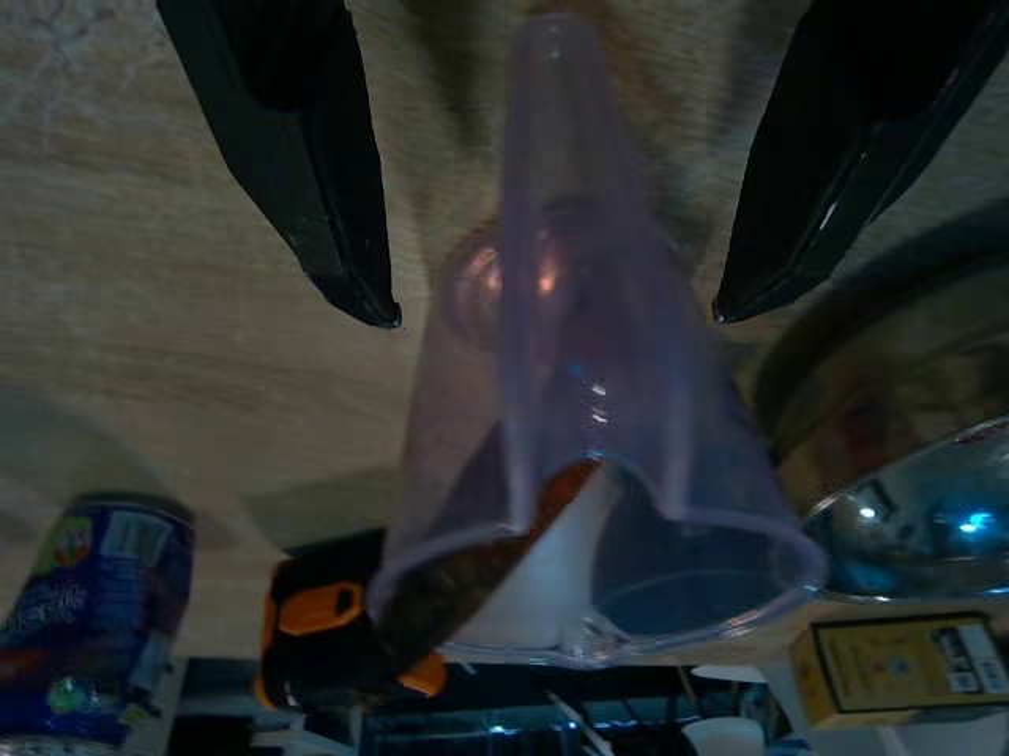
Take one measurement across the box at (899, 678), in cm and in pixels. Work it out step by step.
Actual span ≈ 7.7 cm
Edge pixels: (896, 620), (903, 723)
Apparent span = √((903 − 896)² + (723 − 620)²) = 103 px
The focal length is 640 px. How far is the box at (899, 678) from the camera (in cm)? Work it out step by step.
Distance from the camera = focal length × actual span / apparent span = 640 × 7.7 / 103 = 47.8 cm
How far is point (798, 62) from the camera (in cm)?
8.2
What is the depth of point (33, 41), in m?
0.13
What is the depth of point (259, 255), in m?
0.18
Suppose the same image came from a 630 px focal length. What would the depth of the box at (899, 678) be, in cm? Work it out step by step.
Distance from the camera = focal length × actual span / apparent span = 630 × 7.7 / 103 = 47.1 cm
